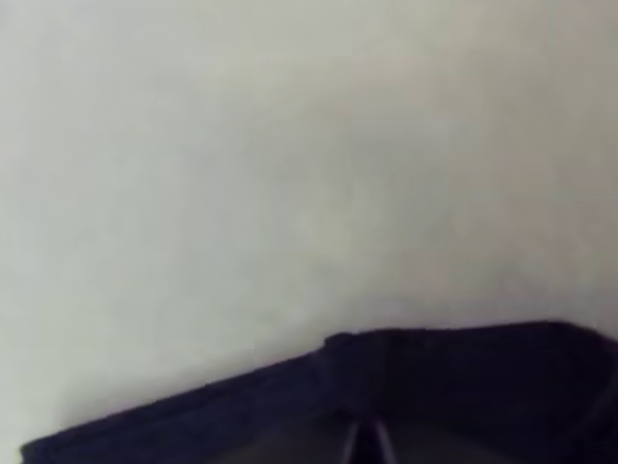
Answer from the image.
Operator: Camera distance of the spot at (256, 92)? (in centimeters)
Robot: around 17 cm
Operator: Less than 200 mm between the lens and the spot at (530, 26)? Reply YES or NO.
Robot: YES
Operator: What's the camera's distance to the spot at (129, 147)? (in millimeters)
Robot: around 175 mm
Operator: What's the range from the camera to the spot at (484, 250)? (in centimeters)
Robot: around 13 cm
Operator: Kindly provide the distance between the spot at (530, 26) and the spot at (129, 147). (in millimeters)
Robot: around 138 mm
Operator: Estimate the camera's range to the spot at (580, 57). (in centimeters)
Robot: around 14 cm
